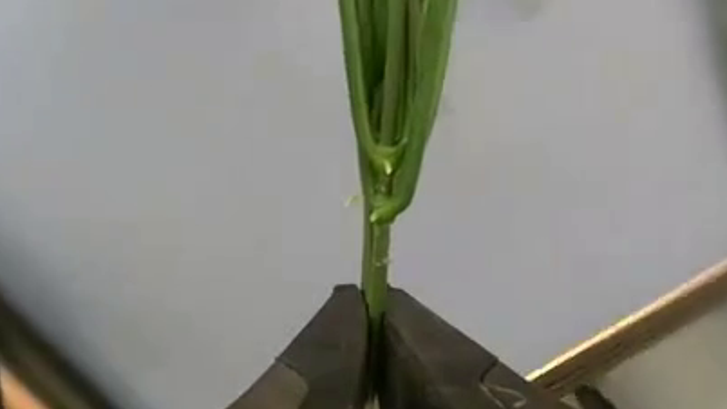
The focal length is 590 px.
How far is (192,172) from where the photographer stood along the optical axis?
0.27 meters

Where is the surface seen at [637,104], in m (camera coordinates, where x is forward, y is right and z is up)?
(0.284, 0.127, 0.047)

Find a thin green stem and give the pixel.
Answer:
(369, 268)

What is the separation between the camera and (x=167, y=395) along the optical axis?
1.031 feet

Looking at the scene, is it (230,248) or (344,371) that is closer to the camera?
(344,371)

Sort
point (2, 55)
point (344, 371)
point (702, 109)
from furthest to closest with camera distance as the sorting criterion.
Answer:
point (702, 109) → point (2, 55) → point (344, 371)

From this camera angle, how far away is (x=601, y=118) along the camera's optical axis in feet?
0.93

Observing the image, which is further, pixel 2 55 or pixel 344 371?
pixel 2 55

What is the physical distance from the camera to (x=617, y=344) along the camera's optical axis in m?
0.33

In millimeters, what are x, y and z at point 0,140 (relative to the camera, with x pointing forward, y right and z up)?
(259, -169, 30)

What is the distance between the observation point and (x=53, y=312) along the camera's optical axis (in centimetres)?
29.0

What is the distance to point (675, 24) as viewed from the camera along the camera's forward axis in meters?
0.27

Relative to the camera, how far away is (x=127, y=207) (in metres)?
0.28

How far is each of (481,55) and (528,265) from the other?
4.34 inches

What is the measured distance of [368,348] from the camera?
82 mm

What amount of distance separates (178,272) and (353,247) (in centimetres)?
8.9

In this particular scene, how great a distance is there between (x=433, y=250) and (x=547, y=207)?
2.35 inches

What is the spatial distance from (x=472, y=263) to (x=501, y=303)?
0.03 m
